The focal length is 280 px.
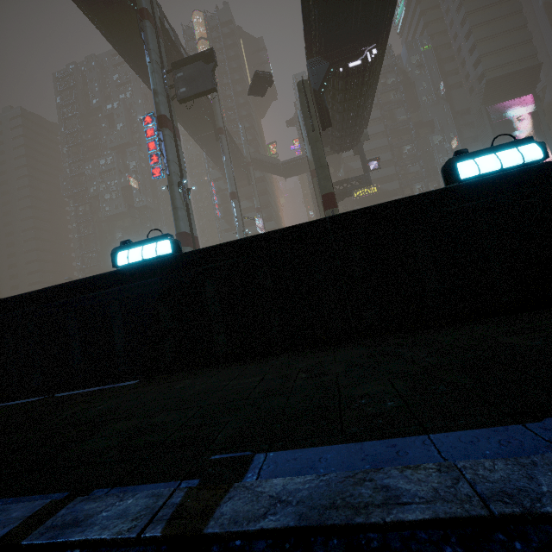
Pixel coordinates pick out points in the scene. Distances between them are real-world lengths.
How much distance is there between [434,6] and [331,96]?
208 feet

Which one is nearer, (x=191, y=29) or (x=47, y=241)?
(x=191, y=29)

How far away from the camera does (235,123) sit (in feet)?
210

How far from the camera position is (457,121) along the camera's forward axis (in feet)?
185

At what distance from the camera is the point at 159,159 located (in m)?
20.8

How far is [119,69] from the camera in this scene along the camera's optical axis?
7269 centimetres

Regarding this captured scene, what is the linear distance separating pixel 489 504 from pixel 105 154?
8983cm

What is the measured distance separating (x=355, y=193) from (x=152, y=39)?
41878 mm

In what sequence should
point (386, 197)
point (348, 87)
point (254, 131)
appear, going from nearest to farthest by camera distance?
point (348, 87), point (386, 197), point (254, 131)

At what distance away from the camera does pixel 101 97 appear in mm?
71750

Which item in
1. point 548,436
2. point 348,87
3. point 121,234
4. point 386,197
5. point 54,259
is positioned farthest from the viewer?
point 54,259

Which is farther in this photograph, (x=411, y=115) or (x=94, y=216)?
(x=94, y=216)

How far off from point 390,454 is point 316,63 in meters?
23.6

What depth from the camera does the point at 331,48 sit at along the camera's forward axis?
18.8m

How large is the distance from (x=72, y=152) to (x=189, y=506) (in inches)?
3820

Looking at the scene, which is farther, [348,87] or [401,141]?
[401,141]

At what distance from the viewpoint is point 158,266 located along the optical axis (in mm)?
4930

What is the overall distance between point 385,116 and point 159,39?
4915cm

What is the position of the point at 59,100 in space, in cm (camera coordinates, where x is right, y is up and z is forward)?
(-5958, 4821, 7581)

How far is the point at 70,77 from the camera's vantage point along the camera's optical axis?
242ft

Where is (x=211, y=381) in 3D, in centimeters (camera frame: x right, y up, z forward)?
(-81, -134, 349)

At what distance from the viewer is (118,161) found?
224 feet

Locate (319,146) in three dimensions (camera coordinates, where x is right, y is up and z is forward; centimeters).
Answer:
(284, 846, 1798)
